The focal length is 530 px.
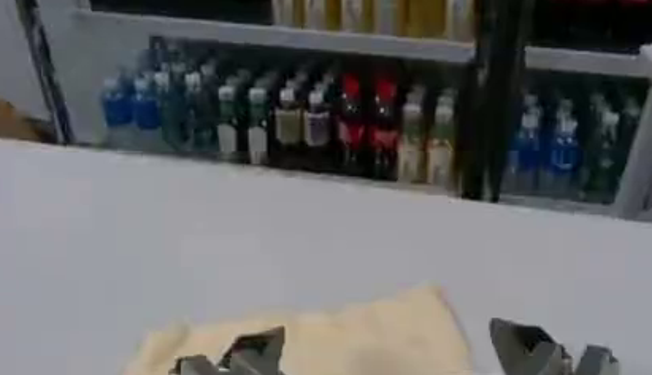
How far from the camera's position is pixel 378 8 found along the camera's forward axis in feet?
3.557

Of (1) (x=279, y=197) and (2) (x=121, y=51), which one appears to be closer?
(1) (x=279, y=197)

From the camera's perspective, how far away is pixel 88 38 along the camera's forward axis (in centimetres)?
135.0

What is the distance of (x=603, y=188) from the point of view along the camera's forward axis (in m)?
1.089

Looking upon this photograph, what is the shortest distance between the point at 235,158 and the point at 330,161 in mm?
232

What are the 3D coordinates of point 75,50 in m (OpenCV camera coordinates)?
(-0.583, -0.319, 1.316)

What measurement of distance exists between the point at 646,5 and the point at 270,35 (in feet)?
2.434

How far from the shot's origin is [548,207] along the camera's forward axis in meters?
1.132

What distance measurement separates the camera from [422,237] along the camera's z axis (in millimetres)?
350

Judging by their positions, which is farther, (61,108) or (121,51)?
(121,51)

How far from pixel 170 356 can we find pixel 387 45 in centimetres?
91.4

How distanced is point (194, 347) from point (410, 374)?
11.0 cm

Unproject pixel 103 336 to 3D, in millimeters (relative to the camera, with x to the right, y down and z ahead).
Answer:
(-114, 77, 278)

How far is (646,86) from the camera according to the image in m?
1.112

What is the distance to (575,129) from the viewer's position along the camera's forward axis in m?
1.094

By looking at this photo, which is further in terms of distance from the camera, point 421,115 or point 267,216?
point 421,115

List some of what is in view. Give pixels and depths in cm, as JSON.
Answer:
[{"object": "sleeve", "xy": [340, 340], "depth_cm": 27.0}]

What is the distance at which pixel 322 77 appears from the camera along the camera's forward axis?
4.293 feet
